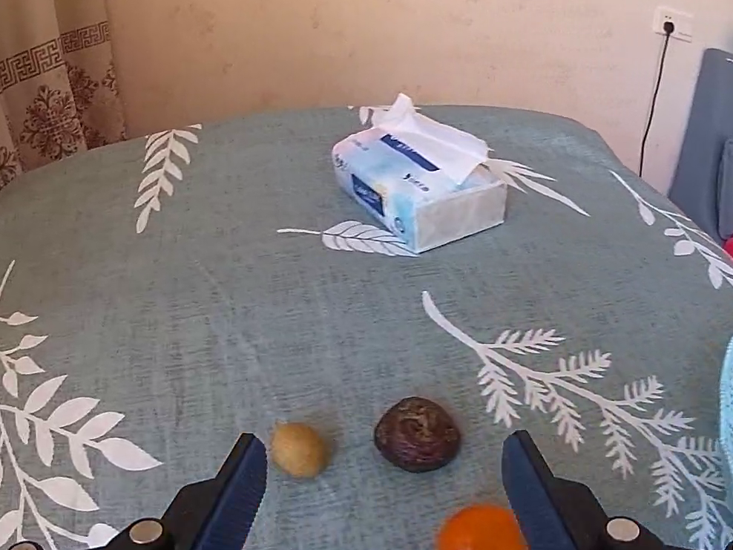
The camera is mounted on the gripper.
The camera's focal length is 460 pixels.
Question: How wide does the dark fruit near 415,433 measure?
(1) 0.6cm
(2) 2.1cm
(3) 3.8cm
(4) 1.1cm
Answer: (3)

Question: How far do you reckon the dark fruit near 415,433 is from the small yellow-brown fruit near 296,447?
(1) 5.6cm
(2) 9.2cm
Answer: (1)

